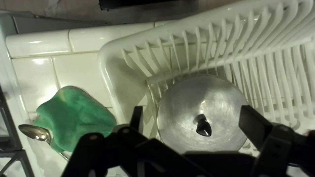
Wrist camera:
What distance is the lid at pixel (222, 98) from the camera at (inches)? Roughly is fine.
That's 11 in.
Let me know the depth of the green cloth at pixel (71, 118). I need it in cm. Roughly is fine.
Estimated at 36 cm.
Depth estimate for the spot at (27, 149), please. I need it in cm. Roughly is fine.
Somewhere near 42 cm.
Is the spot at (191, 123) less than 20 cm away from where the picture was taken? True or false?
false
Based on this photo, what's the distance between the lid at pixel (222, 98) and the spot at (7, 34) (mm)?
About 419 mm, straight-line.
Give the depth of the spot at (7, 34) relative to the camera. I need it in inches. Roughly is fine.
Estimated at 14 in.
